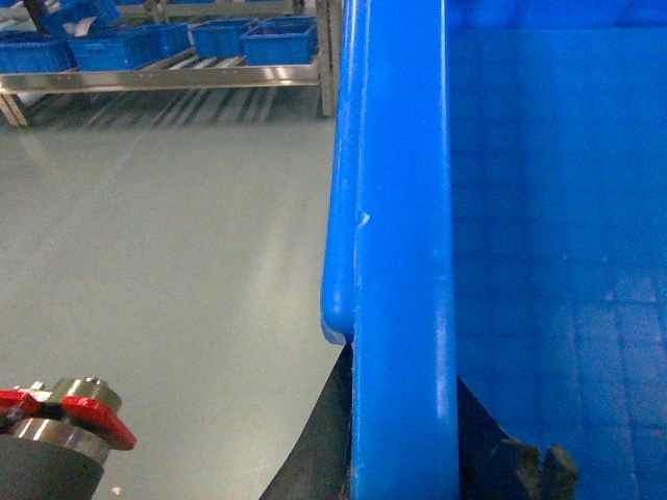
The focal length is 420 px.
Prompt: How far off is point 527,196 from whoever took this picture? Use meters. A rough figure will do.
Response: 0.24

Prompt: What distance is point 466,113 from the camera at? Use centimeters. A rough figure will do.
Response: 25

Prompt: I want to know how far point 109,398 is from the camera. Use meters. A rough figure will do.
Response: 0.39

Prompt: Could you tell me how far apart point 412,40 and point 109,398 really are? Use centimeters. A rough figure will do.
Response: 43

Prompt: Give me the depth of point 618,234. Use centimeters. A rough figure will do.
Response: 23

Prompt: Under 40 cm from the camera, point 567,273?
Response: yes

